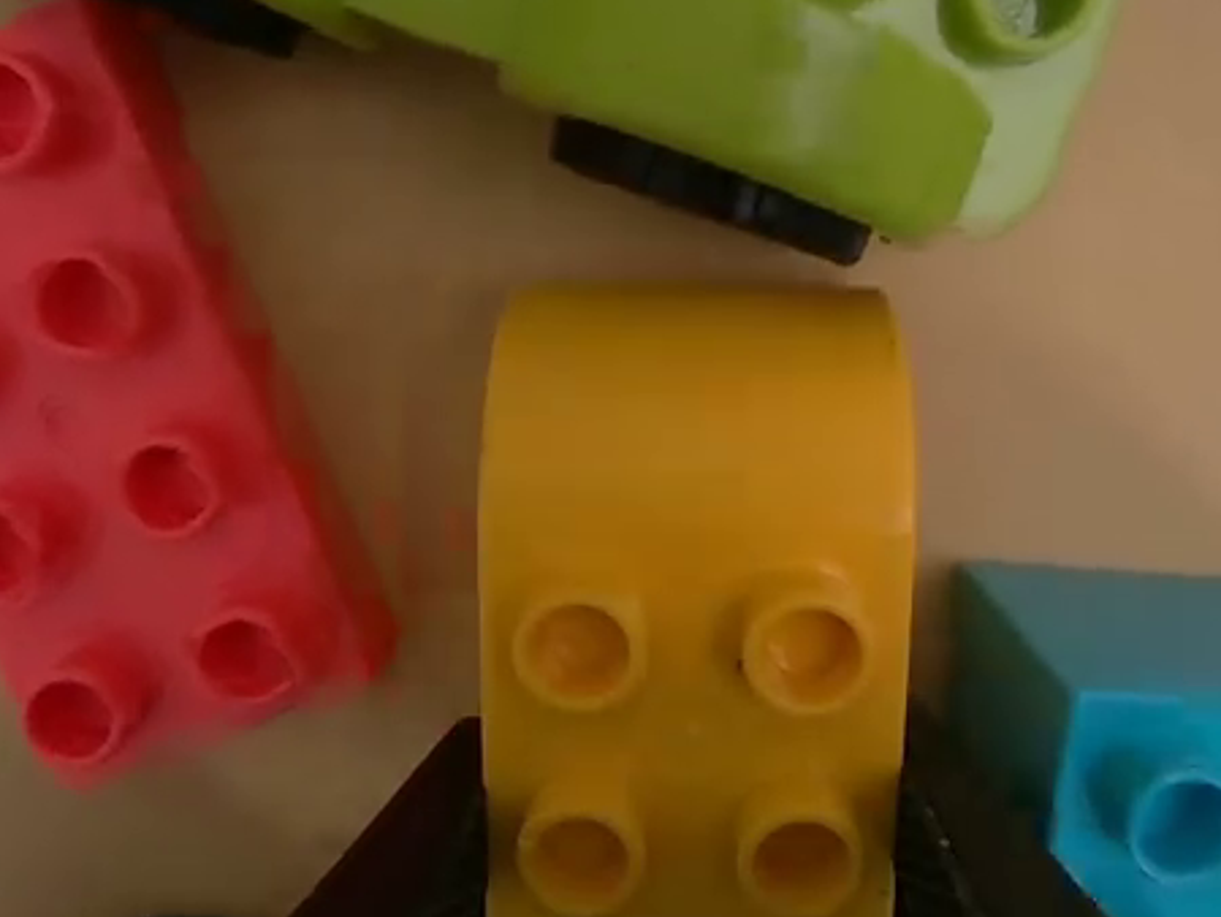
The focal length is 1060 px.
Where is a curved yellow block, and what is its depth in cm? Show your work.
Pixel: (695, 435)
Endpoints: (481, 638), (910, 638)
Apparent size = 910 − 481 = 429 px
True size ≈ 3.1 cm
Distance from the camera = focal length × true size / apparent size = 1060 × 3.1 / 429 = 7.7 cm
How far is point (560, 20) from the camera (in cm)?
7.0
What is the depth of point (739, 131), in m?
0.069
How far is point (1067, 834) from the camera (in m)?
0.083
